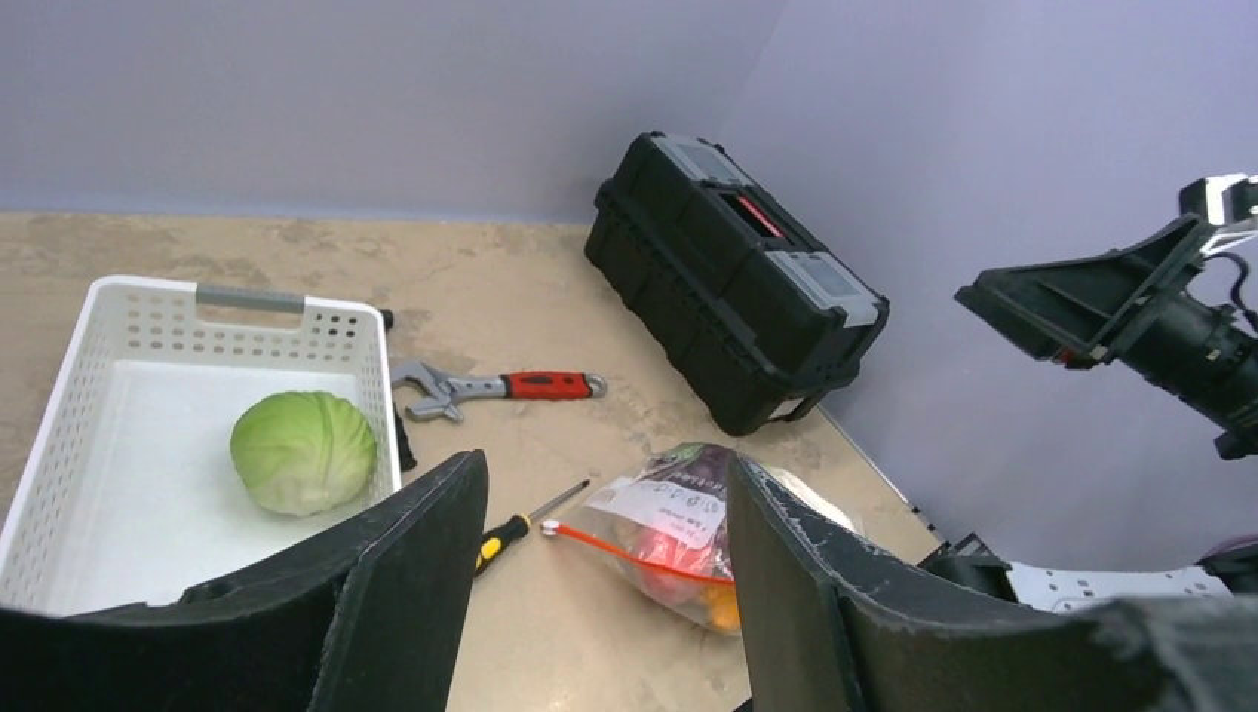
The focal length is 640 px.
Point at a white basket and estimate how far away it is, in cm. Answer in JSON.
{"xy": [137, 519], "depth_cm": 45.2}
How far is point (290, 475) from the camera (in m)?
0.454
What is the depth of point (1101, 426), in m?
0.756
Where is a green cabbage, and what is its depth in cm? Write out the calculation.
Position in the image: (303, 438)
Endpoints: (276, 395), (332, 507)
Size in the image = sqrt((332 - 276)^2 + (507 - 395)^2) = 125 px
Real size ≈ 9.3 cm
Distance = focal length * real size / size in the image = 640 * 9.3 / 125 = 47.6 cm
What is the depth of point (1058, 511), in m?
0.802
